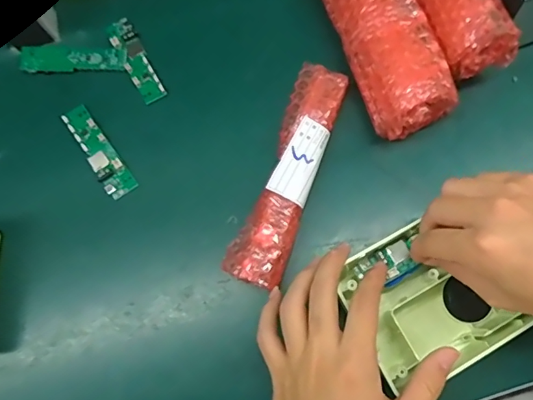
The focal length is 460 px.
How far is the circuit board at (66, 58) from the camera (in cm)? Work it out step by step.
Endpoints: (19, 59), (126, 58)
Actual size ≈ 9.7 cm
Size in the image = √((126 - 19)² + (59 - 58)²) = 107 px
Distance from the camera = focal length · actual size / size in the image = 460 · 9.7 / 107 = 41.7 cm
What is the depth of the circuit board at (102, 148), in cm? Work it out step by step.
Endpoints: (71, 109), (125, 194)
Actual size ≈ 8.7 cm
Size in the image = √((125 - 71)² + (194 - 109)²) = 101 px
Distance from the camera = focal length · actual size / size in the image = 460 · 8.7 / 101 = 39.6 cm
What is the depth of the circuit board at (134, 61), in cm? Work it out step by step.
Endpoints: (115, 22), (156, 101)
Actual size ≈ 8.2 cm
Size in the image = √((156 - 115)² + (101 - 22)²) = 89 px
Distance from the camera = focal length · actual size / size in the image = 460 · 8.2 / 89 = 42.4 cm
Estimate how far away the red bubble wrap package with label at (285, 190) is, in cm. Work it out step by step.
Endpoints: (328, 69), (248, 282)
Actual size ≈ 19.2 cm
Size in the image = √((328 - 248)² + (282 - 69)²) = 228 px
Distance from the camera = focal length · actual size / size in the image = 460 · 19.2 / 228 = 38.7 cm
